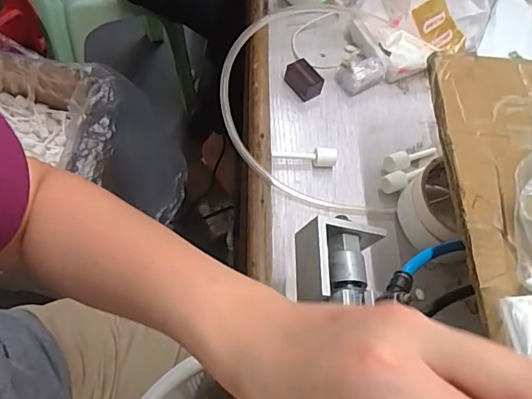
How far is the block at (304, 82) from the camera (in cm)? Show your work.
Opposite edges: (289, 63), (318, 95)
Real size ≈ 4.7 cm
Size in the image = sqrt((318 - 289)^2 + (95 - 63)^2) = 43 px
Focal length ≈ 480 px
Depth = focal length * real size / size in the image = 480 * 4.7 / 43 = 52.5 cm
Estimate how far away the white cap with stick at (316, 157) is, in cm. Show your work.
Opposite edges: (271, 155), (337, 158)
Real size ≈ 6.5 cm
Size in the image = sqrt((337 - 271)^2 + (158 - 155)^2) = 66 px
Depth = focal length * real size / size in the image = 480 * 6.5 / 66 = 47.3 cm
